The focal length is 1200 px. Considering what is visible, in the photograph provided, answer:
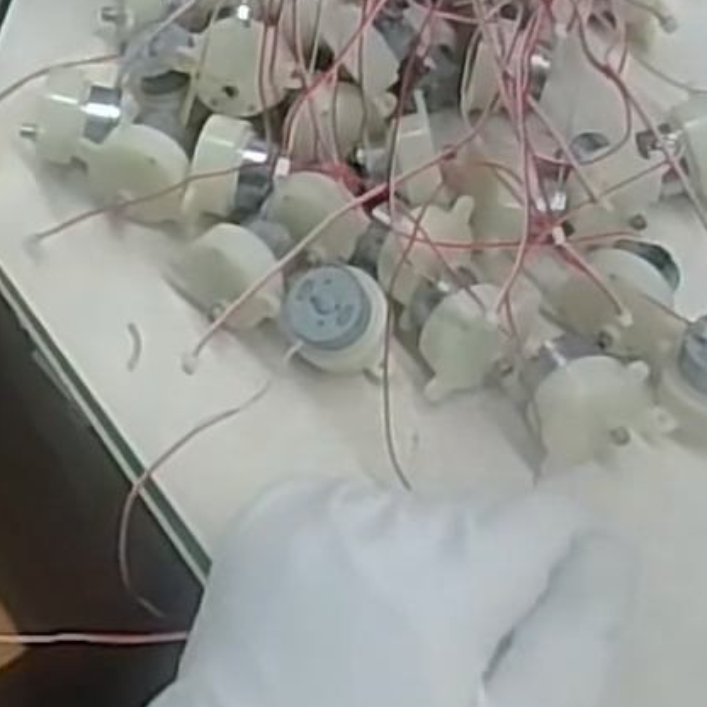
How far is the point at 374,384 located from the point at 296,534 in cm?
7.5

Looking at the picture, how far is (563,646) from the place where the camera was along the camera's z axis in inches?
11.75

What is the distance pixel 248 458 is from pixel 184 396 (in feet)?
0.093

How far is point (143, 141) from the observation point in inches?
14.95

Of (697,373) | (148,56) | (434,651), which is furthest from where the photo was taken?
(148,56)

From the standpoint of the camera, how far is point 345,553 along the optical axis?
30.3cm

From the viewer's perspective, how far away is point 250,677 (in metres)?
0.302

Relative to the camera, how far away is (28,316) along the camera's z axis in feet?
1.272

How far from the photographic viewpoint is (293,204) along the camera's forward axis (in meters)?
0.371

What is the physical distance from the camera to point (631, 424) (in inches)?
14.20

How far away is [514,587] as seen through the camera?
29.9 cm

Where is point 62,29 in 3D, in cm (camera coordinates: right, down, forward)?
(-10.7, -11.9, 43.2)

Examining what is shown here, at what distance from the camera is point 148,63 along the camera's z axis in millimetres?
392

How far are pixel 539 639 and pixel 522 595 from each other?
11 millimetres

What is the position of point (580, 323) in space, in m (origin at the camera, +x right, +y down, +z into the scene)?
(0.071, -0.010, 0.377)

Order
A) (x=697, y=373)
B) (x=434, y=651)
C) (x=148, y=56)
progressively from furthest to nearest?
(x=148, y=56) → (x=697, y=373) → (x=434, y=651)

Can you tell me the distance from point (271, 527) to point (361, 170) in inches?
4.89

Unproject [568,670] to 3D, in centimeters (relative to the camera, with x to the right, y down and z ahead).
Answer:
(5.2, 7.5, 29.8)

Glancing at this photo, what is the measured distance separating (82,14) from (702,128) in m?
0.228

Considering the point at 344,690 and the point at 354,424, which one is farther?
the point at 354,424

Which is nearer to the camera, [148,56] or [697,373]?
[697,373]

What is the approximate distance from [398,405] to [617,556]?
94 millimetres
